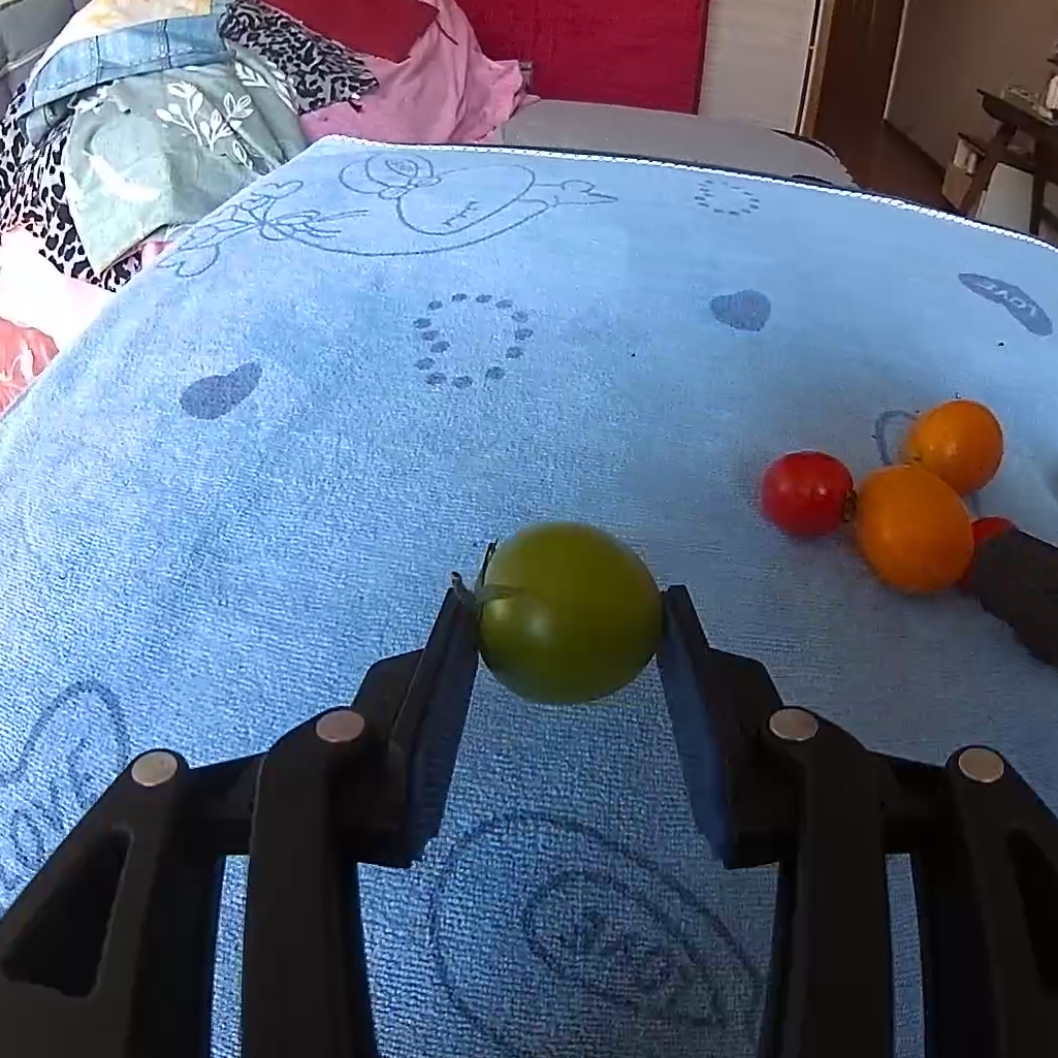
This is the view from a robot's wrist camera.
How much is the width of the green tomato @ (x=570, y=607)? [meters] Just the number.
=> 0.032
Quick one: the orange fruit @ (x=914, y=533) or the blue towel, which is farther out from the camera?
=> blue towel
Let me know the depth of the green tomato @ (x=570, y=607). [meters] Just the number.
=> 0.103
